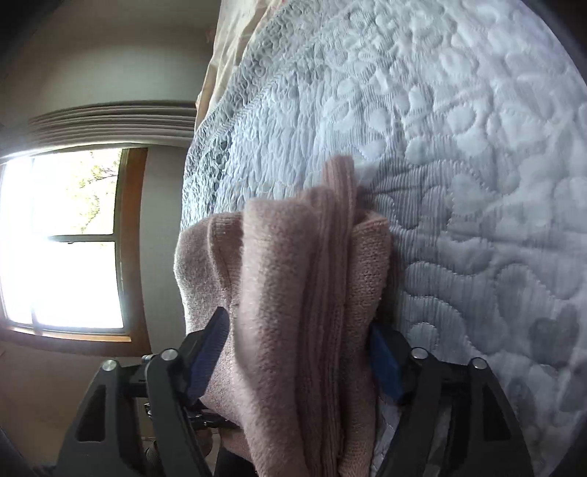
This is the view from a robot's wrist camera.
**Question:** Give the depth of the bunched pink knit garment at pixel <293, 293> relative to the camera. I need it in mm.
**Answer:** 89 mm

**Question:** How far back from the lens is the quilted bedspread at pixel <458, 165>? I need it in mm.
**Answer:** 77 mm

**Question:** Distance from camera to point <241, 94>: does it exceed 690 mm? Reply YES or NO.
**Answer:** NO

**Question:** Identify the one closer to the camera: point <297, 399> or point <267, 94>.
**Answer:** Point <297, 399>

**Question:** What's the as-the-crow-flies distance from the quilted bedspread at pixel <458, 165> to the bunched pink knit garment at pixel <293, 293>? I need it in mm.
**Answer:** 94 mm

